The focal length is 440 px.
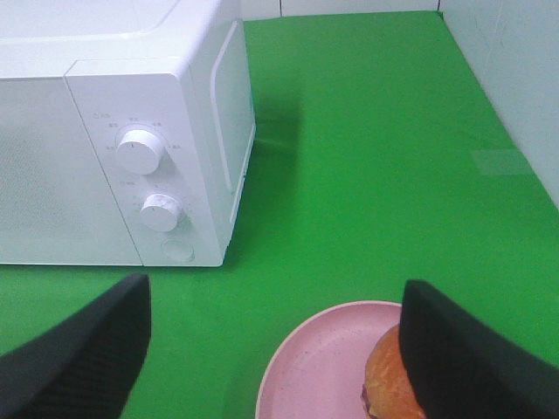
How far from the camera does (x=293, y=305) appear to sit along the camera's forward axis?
448 mm

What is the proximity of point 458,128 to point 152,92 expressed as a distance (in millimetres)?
481

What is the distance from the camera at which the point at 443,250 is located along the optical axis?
0.49 m

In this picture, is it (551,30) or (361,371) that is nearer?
(361,371)

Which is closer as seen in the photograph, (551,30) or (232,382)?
(232,382)

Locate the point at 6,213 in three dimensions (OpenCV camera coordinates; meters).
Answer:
(-0.274, 0.020, 0.443)

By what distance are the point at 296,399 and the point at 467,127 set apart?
0.47 m

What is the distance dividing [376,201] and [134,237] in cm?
29.3

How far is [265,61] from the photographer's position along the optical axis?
0.87m

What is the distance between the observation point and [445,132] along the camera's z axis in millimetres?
650

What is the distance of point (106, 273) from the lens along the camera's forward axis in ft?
1.64

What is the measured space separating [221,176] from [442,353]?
383 millimetres

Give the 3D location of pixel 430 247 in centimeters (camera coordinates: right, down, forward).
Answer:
(16.9, 6.1, 49.3)

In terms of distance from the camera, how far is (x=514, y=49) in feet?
2.07

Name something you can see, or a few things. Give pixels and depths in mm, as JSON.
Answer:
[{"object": "burger", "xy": [388, 384], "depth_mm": 301}, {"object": "pale wall", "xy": [515, 78], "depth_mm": 630}, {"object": "plate", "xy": [314, 366], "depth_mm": 395}]

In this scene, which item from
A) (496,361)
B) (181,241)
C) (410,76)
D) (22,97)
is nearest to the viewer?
(496,361)

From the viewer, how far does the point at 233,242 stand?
1.704ft

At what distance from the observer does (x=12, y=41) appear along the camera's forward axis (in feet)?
1.29
